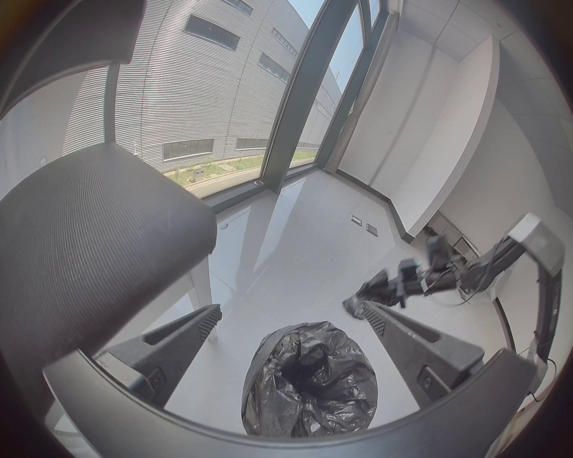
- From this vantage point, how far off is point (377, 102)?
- The estimated depth of point (377, 102) from the camera is 5.5 feet.
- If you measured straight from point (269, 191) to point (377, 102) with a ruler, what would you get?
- From point (269, 191) to point (377, 102) it is 7.4 feet.
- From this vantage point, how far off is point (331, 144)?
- The distance between the lens and point (331, 144) is 6.9 feet.
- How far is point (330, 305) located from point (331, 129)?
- Measured point to point, point (330, 305) and point (331, 129) are 7.6 feet apart.
